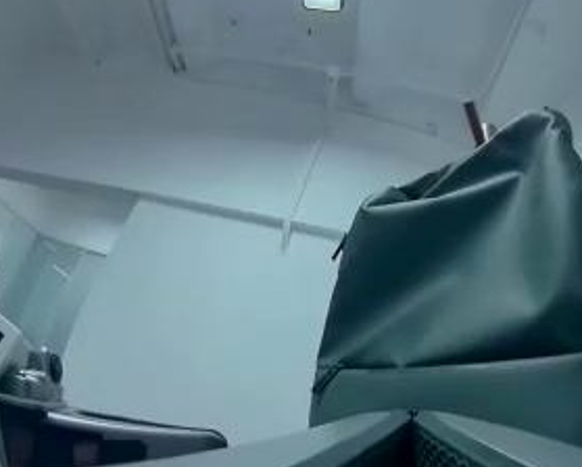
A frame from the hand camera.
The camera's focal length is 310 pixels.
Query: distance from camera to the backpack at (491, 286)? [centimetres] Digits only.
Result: 17.9
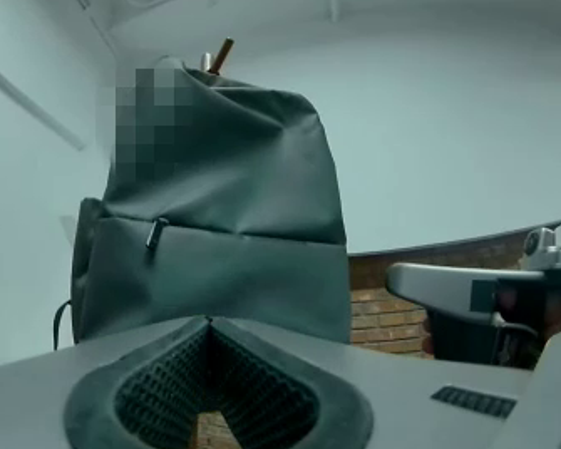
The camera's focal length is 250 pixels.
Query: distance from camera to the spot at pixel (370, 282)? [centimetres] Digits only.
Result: 120.3
